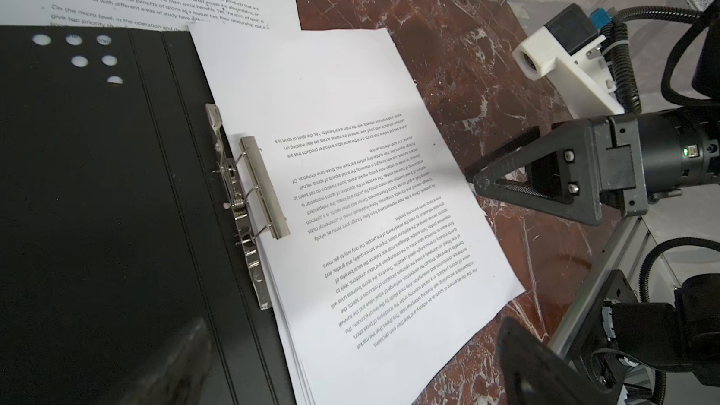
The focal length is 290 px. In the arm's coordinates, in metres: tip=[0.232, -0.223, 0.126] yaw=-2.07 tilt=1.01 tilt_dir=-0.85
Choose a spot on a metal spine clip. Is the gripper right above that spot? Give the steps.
Metal spine clip: at (263, 185)
Going straight down, the gripper lands at: (261, 329)
Offset right in the image: about -0.016 m
Offset up in the image: about 0.079 m
Image right, in the arm's axes = (cos(yaw), sin(yaw)) = (cos(-2.07), sin(-2.07)) = (-0.479, -0.878)
Image up, in the arm's axes = (-sin(yaw), cos(yaw)) = (0.878, -0.479)
Move = offset right * image right + offset up * image up = -0.016 * (-0.479, -0.878) + 0.079 * (0.878, -0.479) = (0.077, -0.024) m
Target = tip + move = (0.232, -0.223) + (0.077, -0.024) = (0.309, -0.247) m
Distance to move = sqrt(0.077^2 + (-0.024)^2) = 0.081 m
Lined up (within 0.02 m)? 0.081 >= 0.02, so no
